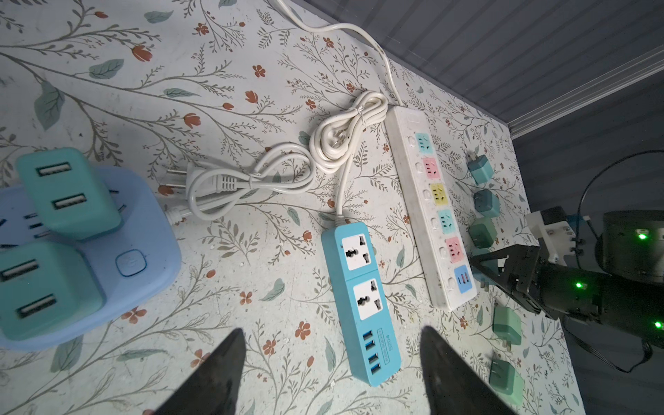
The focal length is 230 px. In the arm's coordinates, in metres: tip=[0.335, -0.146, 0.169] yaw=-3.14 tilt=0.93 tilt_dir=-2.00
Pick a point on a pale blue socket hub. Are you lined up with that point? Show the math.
Pale blue socket hub: pixel (144, 230)
Where the gripper would land, going straight down: (249, 318)
Gap right in the picture ≈ -0.090 m
Gap up in the picture ≈ 0.061 m
Picture right, in the arm's axes = (cos(yaw), sin(yaw)) = (cos(-3.14), sin(-3.14)) = (-1.000, -0.002)
Picture up, in the arm's axes = (-sin(yaw), cos(yaw)) = (0.002, -1.000)
Move = gap right * picture right + gap up * picture up = -0.090 * (-1.000, -0.002) + 0.061 * (0.002, -1.000) = (0.090, -0.061) m
Target = tip + move = (0.335, -0.146) + (0.090, -0.061) = (0.425, -0.207) m
Length of the move = sqrt(0.090^2 + (-0.061)^2) = 0.109 m
Lined up (within 0.02 m)? 0.109 >= 0.02, so no
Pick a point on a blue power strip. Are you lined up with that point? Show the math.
Blue power strip: pixel (360, 305)
Where the gripper would land, going straight down: (249, 318)
Gap right in the picture ≈ 0.110 m
Gap up in the picture ≈ 0.010 m
Picture right, in the arm's axes = (cos(yaw), sin(yaw)) = (cos(-3.14), sin(-3.14)) = (-1.000, -0.002)
Picture up, in the arm's axes = (-sin(yaw), cos(yaw)) = (0.002, -1.000)
Move = gap right * picture right + gap up * picture up = 0.110 * (-1.000, -0.002) + 0.010 * (0.002, -1.000) = (-0.110, -0.010) m
Target = tip + move = (0.335, -0.146) + (-0.110, -0.010) = (0.225, -0.156) m
Length of the move = sqrt((-0.110)^2 + (-0.010)^2) = 0.110 m
Lined up (within 0.02 m)? 0.110 >= 0.02, so no
